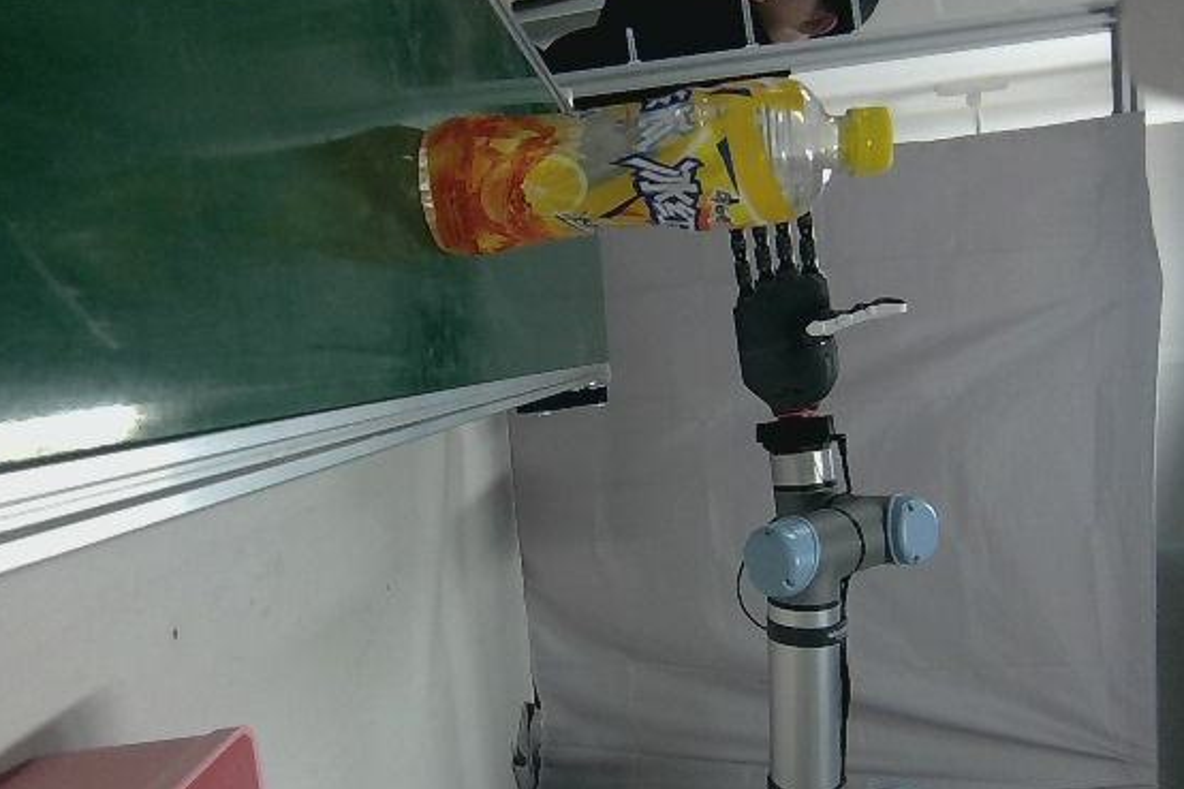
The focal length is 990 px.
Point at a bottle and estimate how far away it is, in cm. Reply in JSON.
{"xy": [740, 152], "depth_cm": 44.5}
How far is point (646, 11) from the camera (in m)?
1.520
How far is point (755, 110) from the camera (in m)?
0.443
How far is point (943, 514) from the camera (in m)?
1.432
